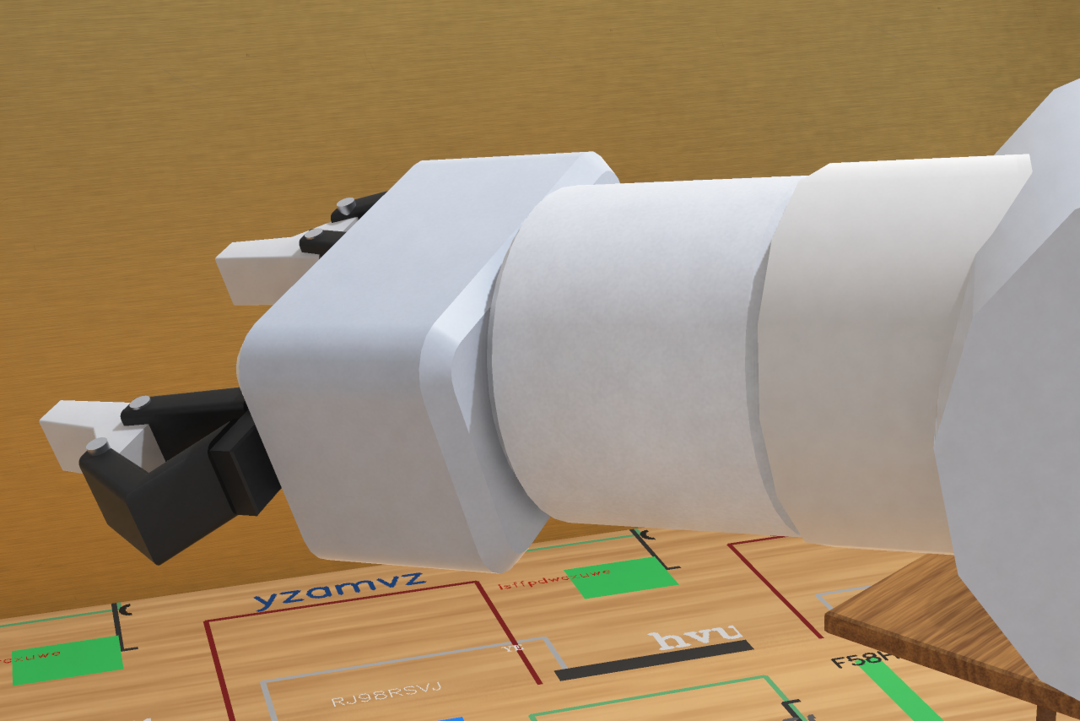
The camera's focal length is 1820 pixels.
Prompt: Depth check: which is nearer the camera, the point at [1063, 352] or the point at [607, 623]? Answer in a sentence.
Response: Between the point at [607, 623] and the point at [1063, 352], the nearer to the camera turns out to be the point at [1063, 352].

Prompt: How far would I have to move to get from the point at [1063, 352] to the point at [90, 702] in a straight line? Answer in a sentence.
Response: The Euclidean distance from the point at [1063, 352] to the point at [90, 702] measures 0.578 m.

Prompt: how far apart the point at [607, 623] and the point at [126, 232]
Answer in a sentence.
Response: The distance from the point at [607, 623] to the point at [126, 232] is 0.274 m.

Prompt: Which object has the greater depth, the point at [519, 322] or the point at [90, 702]? Answer in a sentence.
Response: Of the point at [519, 322] and the point at [90, 702], the more remote from the camera is the point at [90, 702].

Prompt: Distance between the point at [519, 322] and the point at [726, 447] please
Answer in a sentence.
Response: As the crow flies, the point at [519, 322] to the point at [726, 447] is 0.046 m.

Prompt: Tell which is farther away: the point at [126, 232] or the point at [321, 492]. Answer in a sentence.
Response: Ranking the point at [126, 232] and the point at [321, 492] by depth, the farther comes out as the point at [126, 232].

